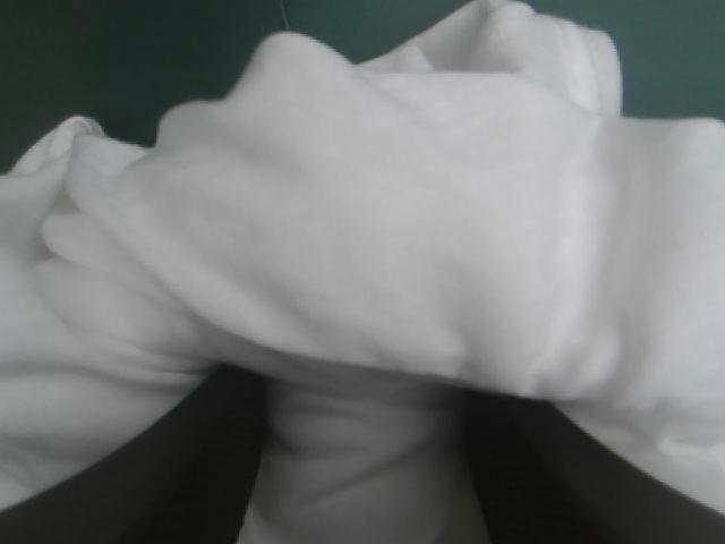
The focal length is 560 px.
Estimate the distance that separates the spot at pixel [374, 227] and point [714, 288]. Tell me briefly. Just about 52 mm.
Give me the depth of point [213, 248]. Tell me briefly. 91 mm, roughly.
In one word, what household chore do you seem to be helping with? Laundry
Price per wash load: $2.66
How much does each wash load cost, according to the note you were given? Each wash load costs $2.66.
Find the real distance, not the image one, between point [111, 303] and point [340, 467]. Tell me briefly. Around 55 mm, point to point.
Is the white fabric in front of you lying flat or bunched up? The white fabric is bunched up in loose folds.
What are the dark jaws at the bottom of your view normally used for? They are normally used for gripping and holding objects.
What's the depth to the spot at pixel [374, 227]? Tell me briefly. Roughly 86 mm from the viewpoint.
